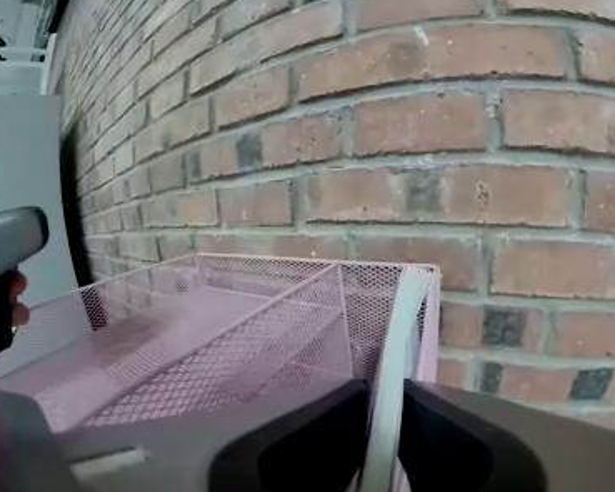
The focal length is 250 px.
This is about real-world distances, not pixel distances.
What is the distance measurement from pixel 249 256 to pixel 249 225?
35mm

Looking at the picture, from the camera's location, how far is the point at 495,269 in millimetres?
162

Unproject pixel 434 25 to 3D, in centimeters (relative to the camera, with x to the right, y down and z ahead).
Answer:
(8.9, -18.1, 14.9)

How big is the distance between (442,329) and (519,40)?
253mm

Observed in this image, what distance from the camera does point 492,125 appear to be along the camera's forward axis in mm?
144

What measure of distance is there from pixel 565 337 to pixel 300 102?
326 millimetres

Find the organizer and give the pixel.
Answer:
(210, 331)

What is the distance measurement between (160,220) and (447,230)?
1.410ft

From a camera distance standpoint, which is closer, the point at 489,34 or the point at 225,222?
the point at 489,34

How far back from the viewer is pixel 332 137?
0.719ft

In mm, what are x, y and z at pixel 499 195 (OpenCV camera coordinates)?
(141, -40, 151)

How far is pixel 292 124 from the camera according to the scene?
23.9 cm

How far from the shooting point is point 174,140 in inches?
13.92

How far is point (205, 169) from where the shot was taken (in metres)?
0.323

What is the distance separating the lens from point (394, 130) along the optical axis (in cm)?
18.7

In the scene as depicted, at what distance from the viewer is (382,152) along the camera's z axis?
197mm

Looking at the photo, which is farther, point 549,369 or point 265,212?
point 265,212

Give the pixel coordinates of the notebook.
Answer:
(385,464)

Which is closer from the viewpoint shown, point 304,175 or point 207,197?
point 304,175
